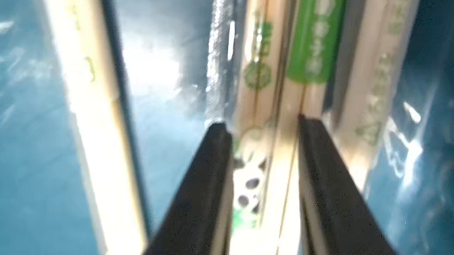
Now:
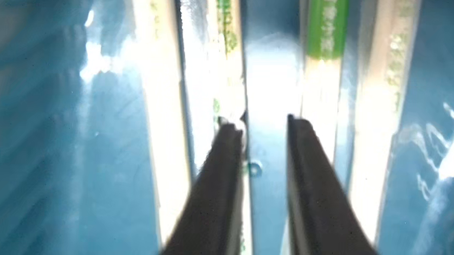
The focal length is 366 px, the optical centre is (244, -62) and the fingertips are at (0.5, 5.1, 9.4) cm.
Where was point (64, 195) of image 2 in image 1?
out of view
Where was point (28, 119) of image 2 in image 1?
out of view
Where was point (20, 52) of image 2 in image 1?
out of view
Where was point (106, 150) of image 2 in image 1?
[6, 180]
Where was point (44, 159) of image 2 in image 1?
out of view
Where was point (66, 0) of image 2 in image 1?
out of view
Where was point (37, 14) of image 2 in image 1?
out of view
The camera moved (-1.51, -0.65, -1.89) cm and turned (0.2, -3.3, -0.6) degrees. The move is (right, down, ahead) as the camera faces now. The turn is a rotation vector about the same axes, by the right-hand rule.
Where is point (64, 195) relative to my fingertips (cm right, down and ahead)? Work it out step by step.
Match in image 1: out of view, so can't triangulate
Depth ≈ 13.5 cm
Right of the camera ≈ -6.7 cm
Down from the camera ≈ 8.9 cm
From the fingertips = (right, down, depth) − fingertips = (-6.7, 8.9, 13.5) − (0.5, 5.1, 9.4) = (-7.2, 3.8, 4.1) cm
Between the fingers? no
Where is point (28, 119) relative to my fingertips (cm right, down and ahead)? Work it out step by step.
Match in image 1: out of view, so can't triangulate
Depth ≈ 11.5 cm
Right of the camera ≈ -6.8 cm
Down from the camera ≈ 5.3 cm
From the fingertips = (right, down, depth) − fingertips = (-6.8, 5.3, 11.5) − (0.5, 5.1, 9.4) = (-7.3, 0.2, 2.1) cm
Between the fingers? no
